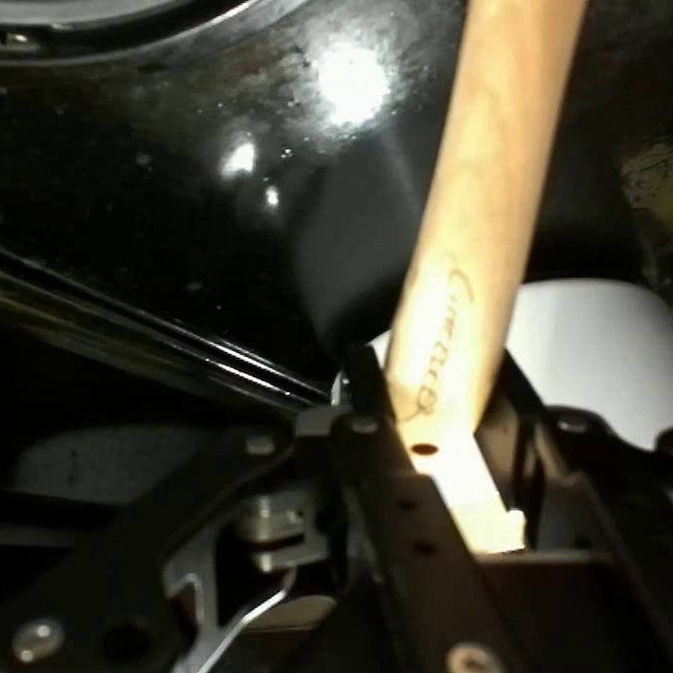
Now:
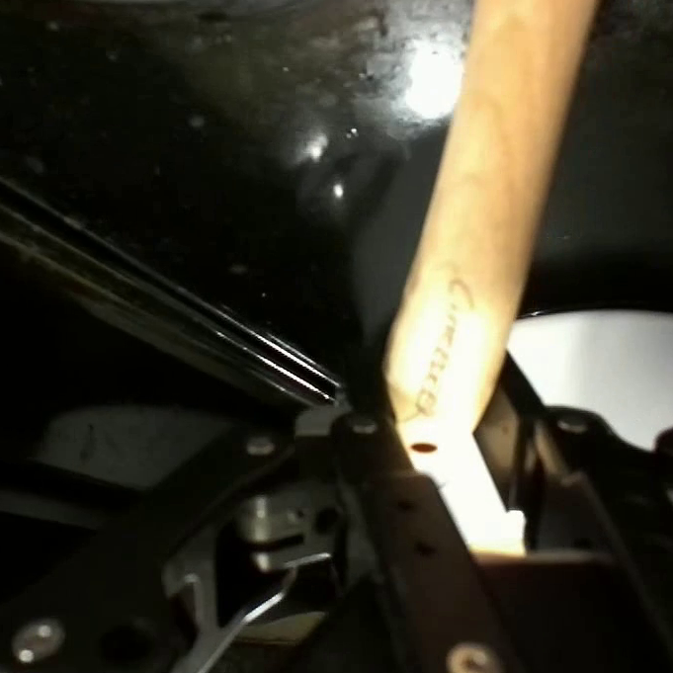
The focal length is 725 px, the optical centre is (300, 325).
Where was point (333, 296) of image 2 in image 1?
[284, 301]
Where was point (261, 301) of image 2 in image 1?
[217, 314]
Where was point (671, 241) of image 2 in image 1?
[581, 214]
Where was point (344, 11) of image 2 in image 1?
[269, 51]
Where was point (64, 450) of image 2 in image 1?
[46, 477]
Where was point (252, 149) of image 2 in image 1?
[196, 178]
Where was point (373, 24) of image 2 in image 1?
[296, 59]
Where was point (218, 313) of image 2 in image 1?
[177, 329]
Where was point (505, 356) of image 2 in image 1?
moved
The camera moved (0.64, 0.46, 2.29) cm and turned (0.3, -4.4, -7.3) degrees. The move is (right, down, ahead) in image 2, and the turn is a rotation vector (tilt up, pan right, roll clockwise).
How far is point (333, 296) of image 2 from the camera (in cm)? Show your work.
Same point in image 1: (284, 301)
Lens distortion: small
With the camera's turn undone = (284, 301) rotated by (-0.3, 4.4, 7.3) degrees = (343, 306)
Parallax in x = 343 − 333 = 10 px
Pixels from centre = 343 − 300 = 43 px
Depth = (focal length × move right − pixels from centre × move ahead) ÷ parallax = (725 × 0.64 − 43 × 2.29) ÷ 10 = (464 − 98.47) ÷ 10 = 365.53 ÷ 10 = 36.6 cm
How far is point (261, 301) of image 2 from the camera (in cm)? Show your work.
Same point in image 1: (217, 314)
Lens distortion: small
With the camera's turn undone = (217, 314) rotated by (-0.3, 4.4, 7.3) degrees = (275, 311)
Parallax in x = 275 − 261 = 14 px
Pixels from centre = 275 − 300 = -25 px
Depth = (focal length × move right − pixels from centre × move ahead) ÷ parallax = (725 × 0.64 − (-25) × 2.29) ÷ 14 = (464 − (-57.25)) ÷ 14 = 521.25 ÷ 14 = 37.2 cm
